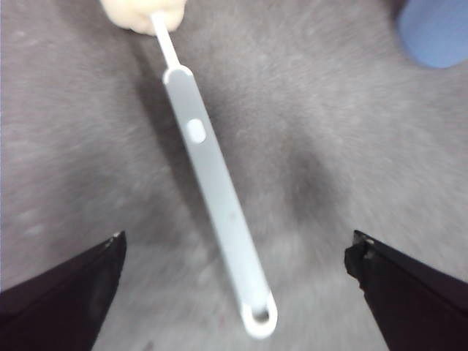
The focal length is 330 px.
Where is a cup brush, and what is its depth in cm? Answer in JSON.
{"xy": [211, 182], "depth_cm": 19.8}
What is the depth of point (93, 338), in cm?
10.6
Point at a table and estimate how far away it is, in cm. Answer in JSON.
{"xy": [351, 145], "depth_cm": 22.9}
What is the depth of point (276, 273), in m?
0.206
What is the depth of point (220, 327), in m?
0.196
